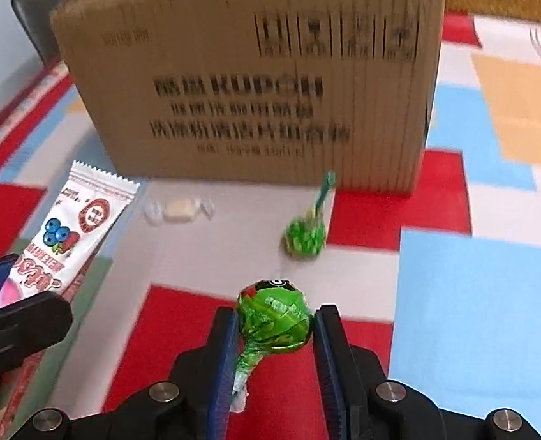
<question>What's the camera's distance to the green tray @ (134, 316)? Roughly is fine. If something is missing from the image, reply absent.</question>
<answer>absent</answer>
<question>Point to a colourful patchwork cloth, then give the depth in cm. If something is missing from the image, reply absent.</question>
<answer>(526, 219), 24 cm</answer>
